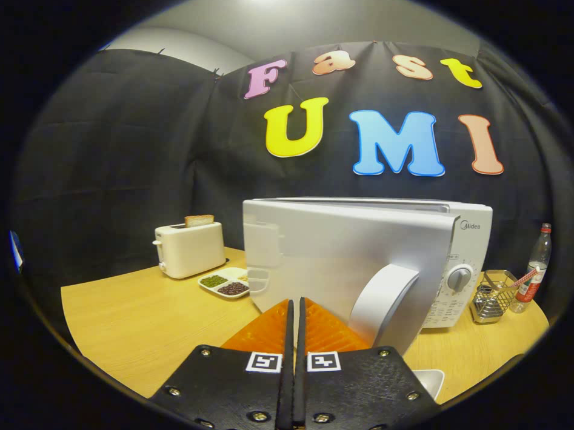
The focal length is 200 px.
camera depth of the white toaster at (190, 249) - 51.6 cm
pixel (457, 235) depth (from camera) - 18.0 cm
range the silver microwave at (471, 238) to pixel (308, 337) - 24.2 cm
estimated depth of the silver microwave at (471, 238) - 17.0 cm
